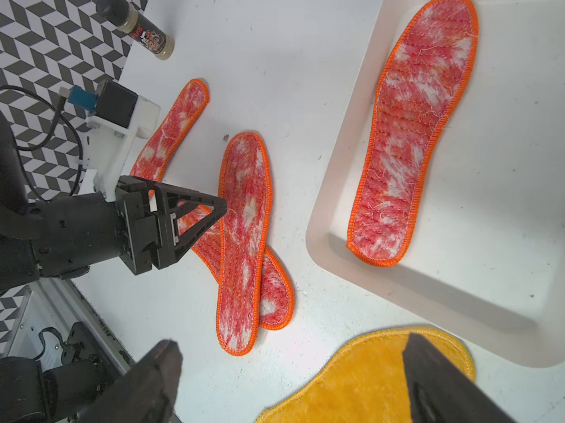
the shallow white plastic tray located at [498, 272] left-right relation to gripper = right
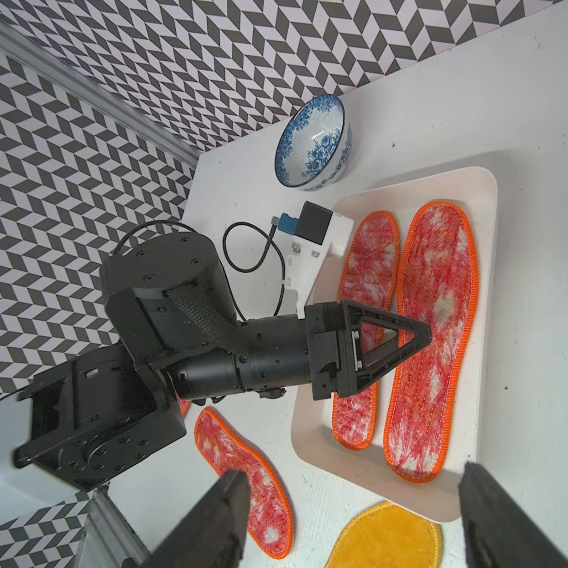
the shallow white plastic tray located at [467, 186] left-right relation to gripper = right
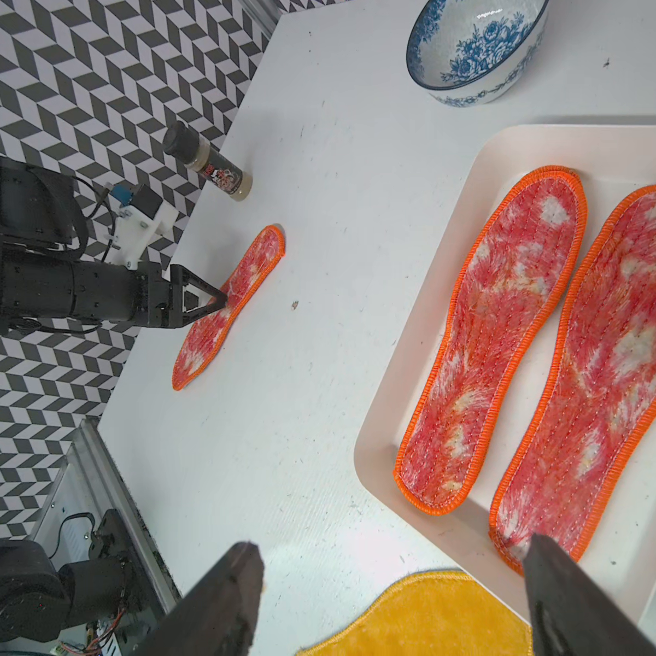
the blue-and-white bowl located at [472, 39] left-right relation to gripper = right
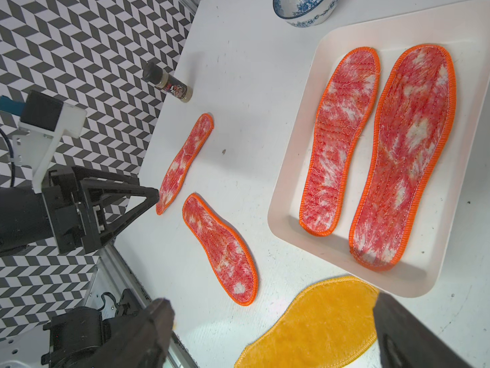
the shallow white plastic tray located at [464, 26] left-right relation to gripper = right
